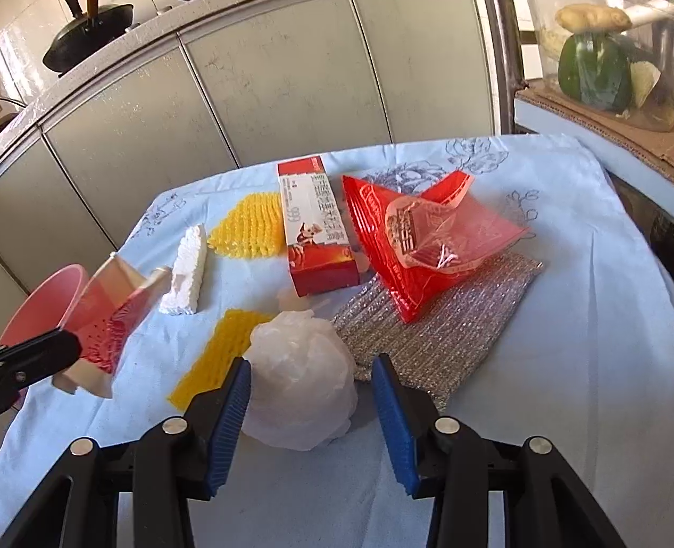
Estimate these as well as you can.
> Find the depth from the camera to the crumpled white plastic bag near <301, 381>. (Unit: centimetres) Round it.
~12 centimetres
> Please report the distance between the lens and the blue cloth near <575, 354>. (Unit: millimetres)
~133 millimetres
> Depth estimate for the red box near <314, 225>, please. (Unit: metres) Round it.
~0.22 metres
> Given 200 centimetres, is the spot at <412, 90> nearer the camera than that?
yes
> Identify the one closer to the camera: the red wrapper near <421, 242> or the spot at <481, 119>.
the red wrapper near <421, 242>
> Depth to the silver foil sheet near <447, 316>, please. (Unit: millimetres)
~165 millimetres
